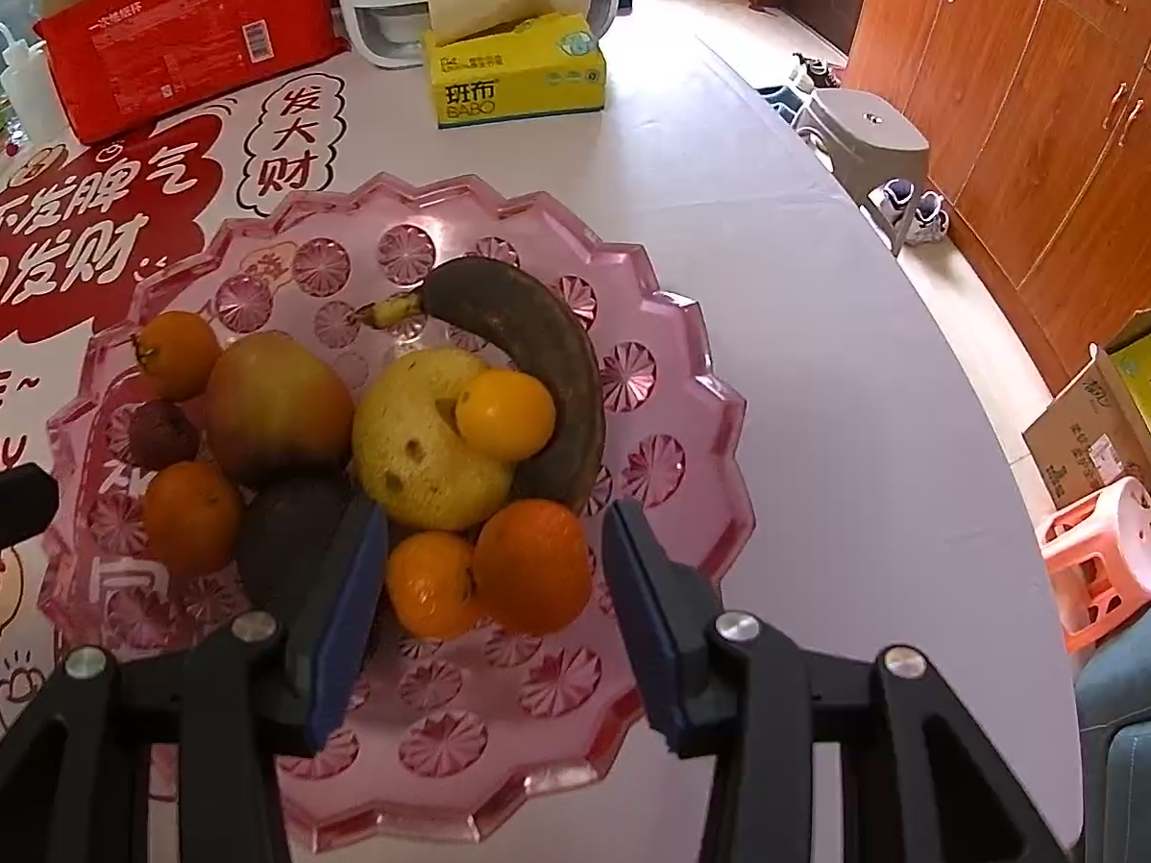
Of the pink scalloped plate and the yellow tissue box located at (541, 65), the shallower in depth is the pink scalloped plate.
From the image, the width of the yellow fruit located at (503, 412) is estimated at 1.4 in.
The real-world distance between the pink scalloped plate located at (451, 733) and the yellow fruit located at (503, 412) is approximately 4.3 in.
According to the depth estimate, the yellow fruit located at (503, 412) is 7.7 in from the camera.
